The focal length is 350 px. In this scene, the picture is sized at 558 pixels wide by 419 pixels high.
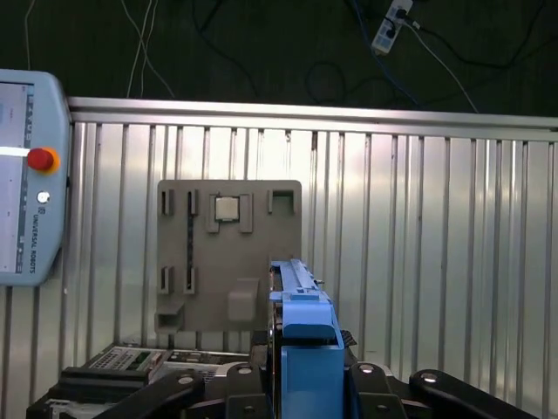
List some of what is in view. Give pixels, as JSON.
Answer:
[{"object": "disk", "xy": [296, 288]}]

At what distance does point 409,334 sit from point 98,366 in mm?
425

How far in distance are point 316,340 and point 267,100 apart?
1.320 metres

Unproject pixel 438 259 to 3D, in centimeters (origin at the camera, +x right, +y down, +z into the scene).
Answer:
(24.1, 6.9, 51.5)

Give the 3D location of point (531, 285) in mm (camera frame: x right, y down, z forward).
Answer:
(385, 109, 517)

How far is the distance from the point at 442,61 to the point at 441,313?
47.61 inches

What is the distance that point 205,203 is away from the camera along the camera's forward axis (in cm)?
49.6

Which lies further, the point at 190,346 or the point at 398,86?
the point at 398,86

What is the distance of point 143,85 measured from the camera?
4.421 ft

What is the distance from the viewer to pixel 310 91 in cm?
134.9

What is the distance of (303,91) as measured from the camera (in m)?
1.348

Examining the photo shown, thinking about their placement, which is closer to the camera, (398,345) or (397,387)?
(397,387)

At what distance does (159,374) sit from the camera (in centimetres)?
41.1

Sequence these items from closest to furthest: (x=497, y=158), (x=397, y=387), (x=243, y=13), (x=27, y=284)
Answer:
(x=397, y=387)
(x=27, y=284)
(x=497, y=158)
(x=243, y=13)

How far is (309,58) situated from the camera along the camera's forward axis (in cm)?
134.7

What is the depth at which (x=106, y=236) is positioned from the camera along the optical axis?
50.6cm

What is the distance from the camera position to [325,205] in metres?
0.515

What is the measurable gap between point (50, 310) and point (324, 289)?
404mm
